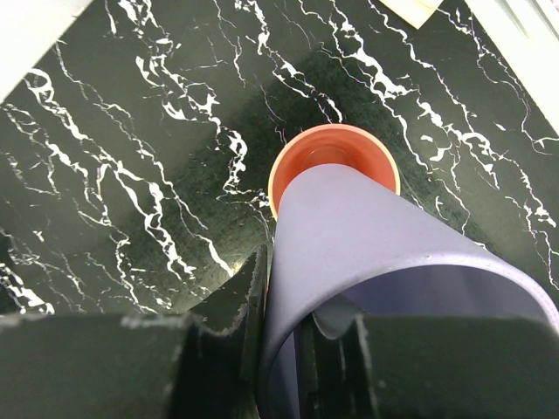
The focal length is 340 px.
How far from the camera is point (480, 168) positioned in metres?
0.337

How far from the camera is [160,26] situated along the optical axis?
34.0 cm

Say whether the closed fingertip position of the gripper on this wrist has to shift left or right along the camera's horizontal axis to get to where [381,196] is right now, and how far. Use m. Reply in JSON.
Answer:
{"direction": "right", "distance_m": 0.042}

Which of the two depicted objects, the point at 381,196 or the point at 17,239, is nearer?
the point at 381,196

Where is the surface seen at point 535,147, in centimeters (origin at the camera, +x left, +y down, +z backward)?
(-24.5, -6.4, -32.8)

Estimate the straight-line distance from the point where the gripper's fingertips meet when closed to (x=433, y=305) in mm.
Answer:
68

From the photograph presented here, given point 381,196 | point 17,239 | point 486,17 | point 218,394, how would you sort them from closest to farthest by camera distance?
point 218,394 < point 381,196 < point 486,17 < point 17,239

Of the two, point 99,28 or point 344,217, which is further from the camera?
point 99,28

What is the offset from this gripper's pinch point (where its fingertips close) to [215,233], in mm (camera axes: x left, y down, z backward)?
(73, 3, -230)

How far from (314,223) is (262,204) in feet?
0.802

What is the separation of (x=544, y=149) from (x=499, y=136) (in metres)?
0.045

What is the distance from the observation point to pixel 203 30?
33.7cm

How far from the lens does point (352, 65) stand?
0.330 m

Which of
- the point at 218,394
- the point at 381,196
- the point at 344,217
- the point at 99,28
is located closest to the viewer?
the point at 218,394

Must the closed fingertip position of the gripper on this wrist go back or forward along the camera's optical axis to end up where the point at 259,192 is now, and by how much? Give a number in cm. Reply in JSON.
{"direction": "forward", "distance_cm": 21.5}

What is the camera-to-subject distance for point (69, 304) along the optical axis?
418 millimetres

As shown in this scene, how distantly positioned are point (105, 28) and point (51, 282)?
0.982 feet

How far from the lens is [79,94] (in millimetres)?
363

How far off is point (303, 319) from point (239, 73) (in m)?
0.313

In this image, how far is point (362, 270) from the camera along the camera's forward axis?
8.0 cm

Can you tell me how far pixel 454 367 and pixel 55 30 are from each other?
1.481 ft

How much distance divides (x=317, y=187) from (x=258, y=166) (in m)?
0.197

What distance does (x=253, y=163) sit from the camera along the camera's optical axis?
1.178ft

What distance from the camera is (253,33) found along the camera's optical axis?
333mm

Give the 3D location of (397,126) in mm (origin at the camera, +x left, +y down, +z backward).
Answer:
(-114, -86, -337)

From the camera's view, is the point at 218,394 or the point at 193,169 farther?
the point at 193,169

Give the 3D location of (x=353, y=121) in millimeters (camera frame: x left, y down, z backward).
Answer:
(-70, -91, -341)
